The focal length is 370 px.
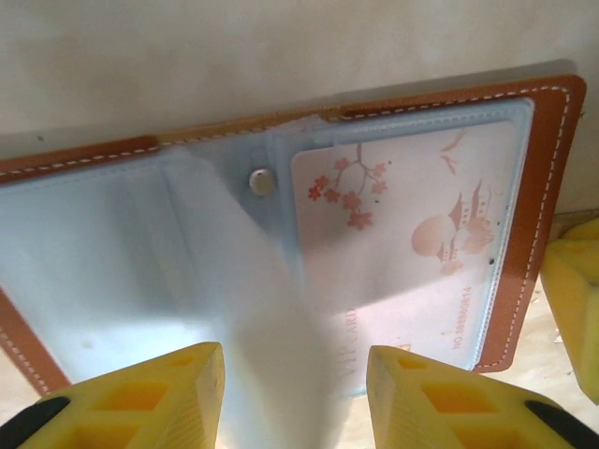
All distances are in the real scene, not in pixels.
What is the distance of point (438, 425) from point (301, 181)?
0.055 m

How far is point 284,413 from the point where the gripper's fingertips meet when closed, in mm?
54

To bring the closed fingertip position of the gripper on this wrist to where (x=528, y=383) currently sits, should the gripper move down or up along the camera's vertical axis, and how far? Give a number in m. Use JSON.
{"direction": "down", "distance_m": 0.031}

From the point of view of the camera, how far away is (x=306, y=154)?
84 mm

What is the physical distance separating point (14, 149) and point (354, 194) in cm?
8.0

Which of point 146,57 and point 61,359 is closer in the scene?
point 146,57

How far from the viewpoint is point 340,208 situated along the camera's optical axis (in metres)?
0.091

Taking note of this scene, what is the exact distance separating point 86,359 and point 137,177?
0.064 meters

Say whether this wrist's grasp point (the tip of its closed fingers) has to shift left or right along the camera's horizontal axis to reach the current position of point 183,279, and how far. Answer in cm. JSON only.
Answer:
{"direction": "left", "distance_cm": 3.1}

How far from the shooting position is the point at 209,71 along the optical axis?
0.262ft

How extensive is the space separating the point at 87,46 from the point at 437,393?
99mm

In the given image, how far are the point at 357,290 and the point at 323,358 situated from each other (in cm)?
3.1

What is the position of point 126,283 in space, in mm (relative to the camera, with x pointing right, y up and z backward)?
(-45, -15, -100)

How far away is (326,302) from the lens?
0.348 feet

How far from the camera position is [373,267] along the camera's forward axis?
101 millimetres

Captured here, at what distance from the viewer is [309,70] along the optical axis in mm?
82

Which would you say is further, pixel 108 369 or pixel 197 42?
pixel 108 369

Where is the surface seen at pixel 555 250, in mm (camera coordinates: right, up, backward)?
(77, -7, -107)

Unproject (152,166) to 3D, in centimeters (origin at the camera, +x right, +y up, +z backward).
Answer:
(-3.3, 1.4, -8.5)

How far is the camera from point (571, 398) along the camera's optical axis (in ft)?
0.532

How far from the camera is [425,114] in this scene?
85mm

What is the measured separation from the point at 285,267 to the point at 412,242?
0.035m

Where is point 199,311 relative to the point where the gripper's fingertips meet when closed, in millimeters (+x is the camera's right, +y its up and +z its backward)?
(-28, 10, -12)

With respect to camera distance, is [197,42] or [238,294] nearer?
[197,42]

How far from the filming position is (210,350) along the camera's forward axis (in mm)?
84
